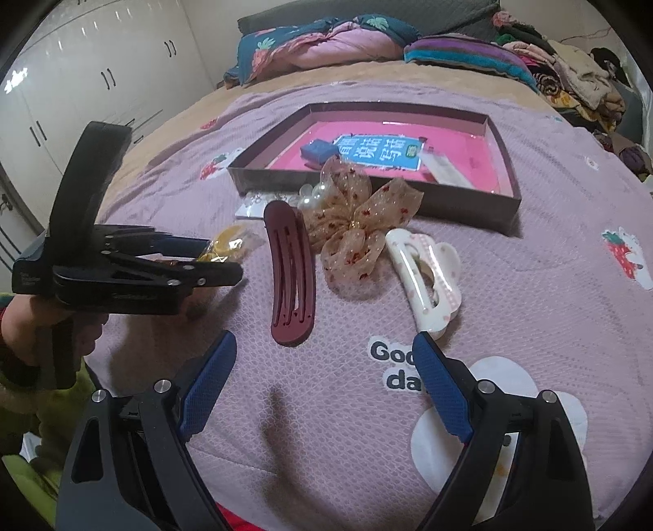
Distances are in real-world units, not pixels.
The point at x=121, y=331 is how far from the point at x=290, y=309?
roughly 7.6 inches
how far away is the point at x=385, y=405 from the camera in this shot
roughly 4.8 inches
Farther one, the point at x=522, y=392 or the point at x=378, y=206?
the point at x=378, y=206
